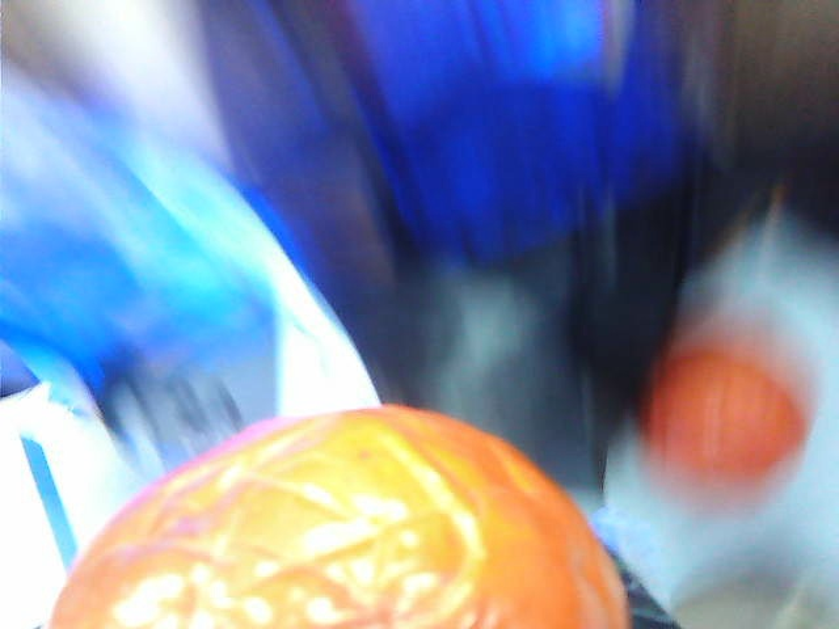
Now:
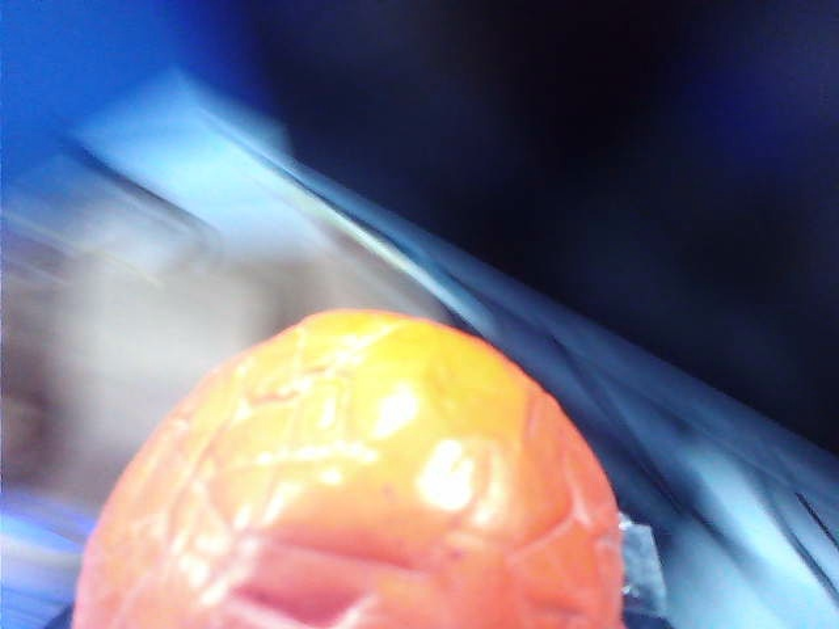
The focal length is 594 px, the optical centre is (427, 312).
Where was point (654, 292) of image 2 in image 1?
out of view
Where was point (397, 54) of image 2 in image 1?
out of view
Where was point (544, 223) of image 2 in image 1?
out of view
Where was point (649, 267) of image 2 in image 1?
out of view
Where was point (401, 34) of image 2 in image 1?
out of view
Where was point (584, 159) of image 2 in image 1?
out of view
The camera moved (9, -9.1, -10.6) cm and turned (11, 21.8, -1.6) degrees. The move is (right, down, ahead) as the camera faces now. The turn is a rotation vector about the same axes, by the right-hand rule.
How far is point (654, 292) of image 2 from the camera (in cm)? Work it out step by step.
Same point in image 1: out of view, so can't triangulate
Estimated depth: about 33.7 cm
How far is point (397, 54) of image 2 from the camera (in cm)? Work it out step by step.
Same point in image 1: out of view, so can't triangulate
Estimated depth: about 31.9 cm
